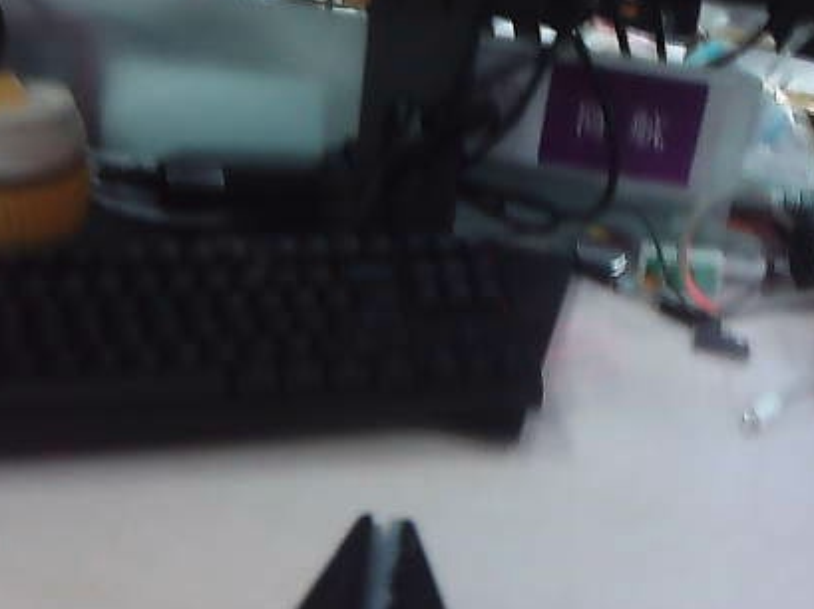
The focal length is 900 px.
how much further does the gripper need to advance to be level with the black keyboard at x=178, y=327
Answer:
For the fingertips to be even with the black keyboard at x=178, y=327, the arm must advance 0.322 meters.
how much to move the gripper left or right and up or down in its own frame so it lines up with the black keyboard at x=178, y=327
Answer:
In gripper coordinates, pointing the fingers straight at the black keyboard at x=178, y=327 calls for a shift of 0.153 meters left and 0.232 meters down.
